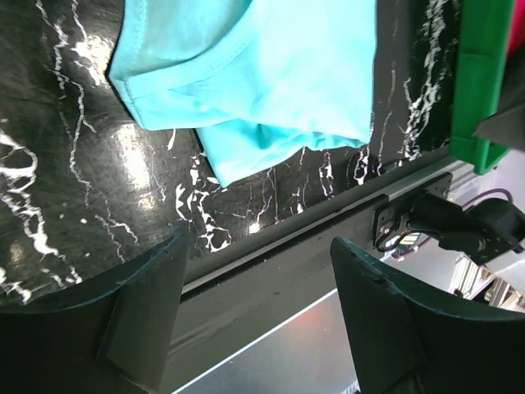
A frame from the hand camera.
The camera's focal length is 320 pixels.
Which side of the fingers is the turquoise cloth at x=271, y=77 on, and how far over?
The left/right gap between the gripper fingers and the turquoise cloth measures 0.006 m to the right.
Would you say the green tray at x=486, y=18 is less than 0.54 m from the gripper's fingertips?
Yes.
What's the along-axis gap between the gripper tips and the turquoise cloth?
In the gripper's forward direction, the gap from the tips to the turquoise cloth measures 0.133 m.
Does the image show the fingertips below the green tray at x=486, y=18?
Yes.
